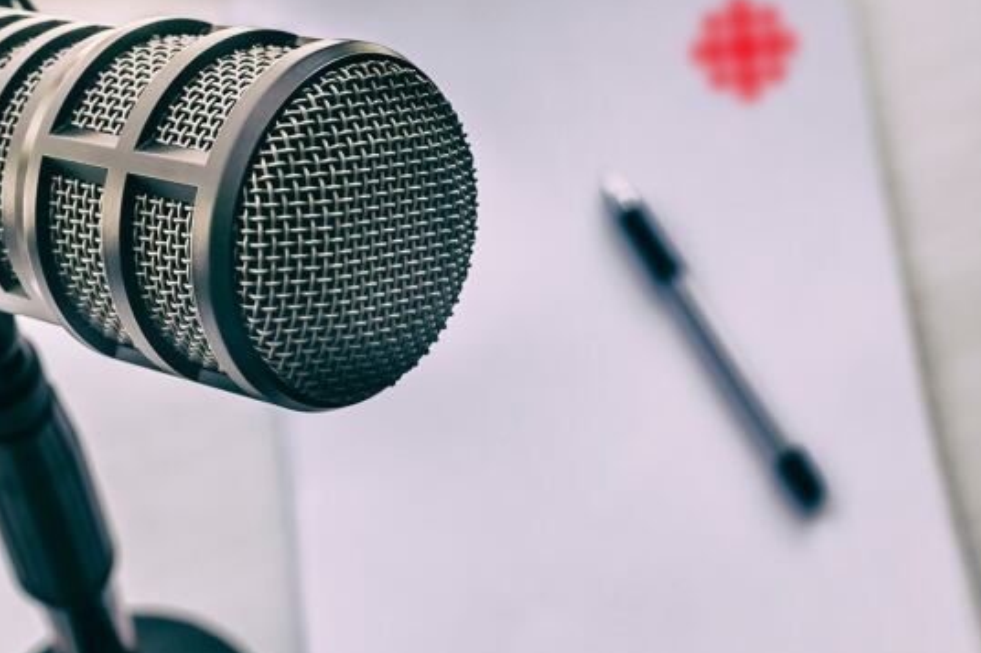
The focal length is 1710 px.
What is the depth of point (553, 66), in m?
0.569
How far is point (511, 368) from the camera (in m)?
0.522
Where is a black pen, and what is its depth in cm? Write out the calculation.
Location: (712, 342)
Edge pixels: (606, 178), (815, 511)
Apparent size = √((815 − 606)² + (511 − 178)²) = 393 px
True size ≈ 12.0 cm
Distance from the camera = focal length × true size / apparent size = 1710 × 12.0 / 393 = 52.2 cm
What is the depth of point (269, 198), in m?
0.277
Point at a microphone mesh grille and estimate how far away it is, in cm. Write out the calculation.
Location: (355, 231)
Edge pixels: (319, 403), (388, 63)
Apparent size = √((388 − 319)² + (403 − 63)²) = 347 px
True size ≈ 5.7 cm
Distance from the camera = focal length × true size / apparent size = 1710 × 5.7 / 347 = 28.1 cm
